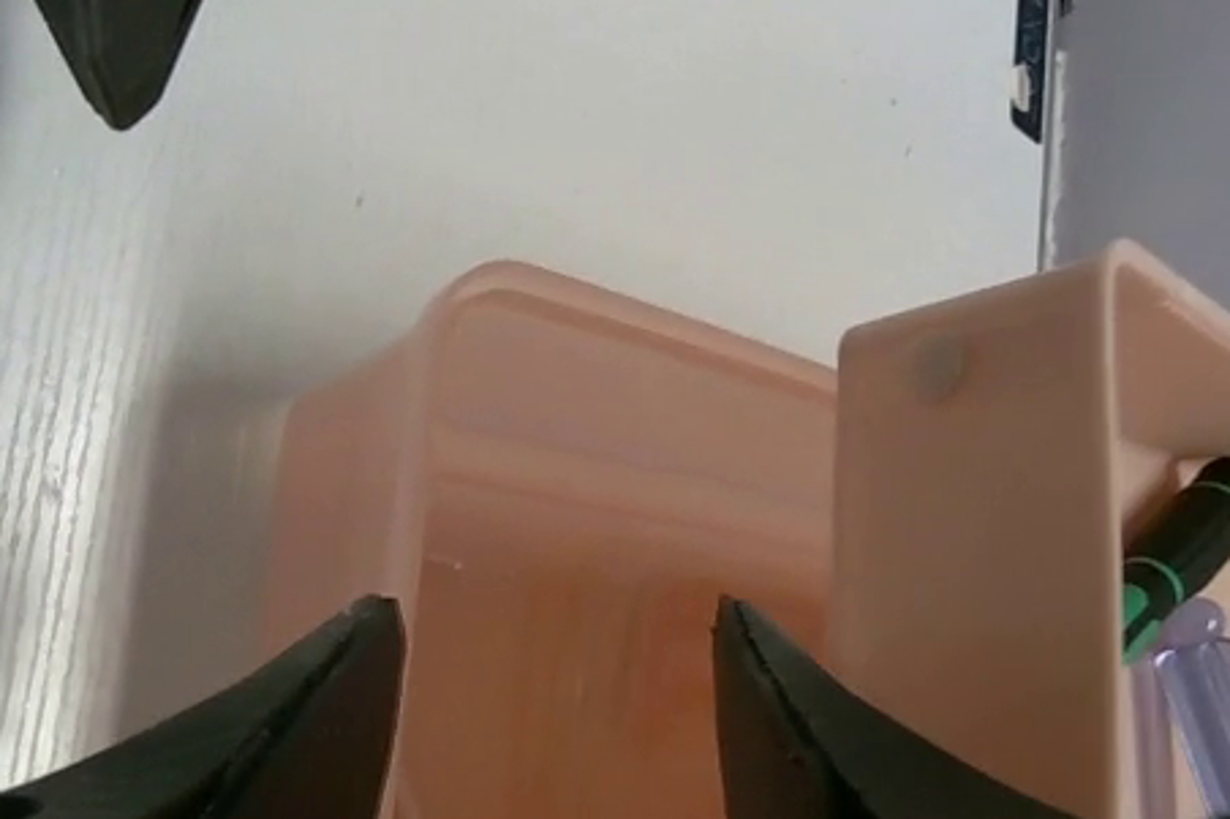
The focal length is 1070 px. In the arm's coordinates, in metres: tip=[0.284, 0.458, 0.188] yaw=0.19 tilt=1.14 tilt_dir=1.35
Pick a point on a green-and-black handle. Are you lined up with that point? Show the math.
Green-and-black handle: at (1179, 556)
Going straight down, the gripper lands at: (148, 613)
Gap right in the picture: about 0.132 m
Gap up in the picture: about 0.013 m
Picture right, in the arm's axes = (cos(yaw), sin(yaw)) = (cos(0.19), sin(0.19)) = (0.982, 0.189)
Picture up, in the arm's axes = (-sin(yaw), cos(yaw)) = (-0.189, 0.982)
Move = gap right * picture right + gap up * picture up = 0.132 * (0.982, 0.189) + 0.013 * (-0.189, 0.982) = (0.127, 0.038) m
Target = tip + move = (0.284, 0.458) + (0.127, 0.038) = (0.411, 0.496) m
Length of the move = sqrt(0.127^2 + 0.038^2) = 0.133 m
Lined up (within 0.02 m)? 0.133 >= 0.02, so no
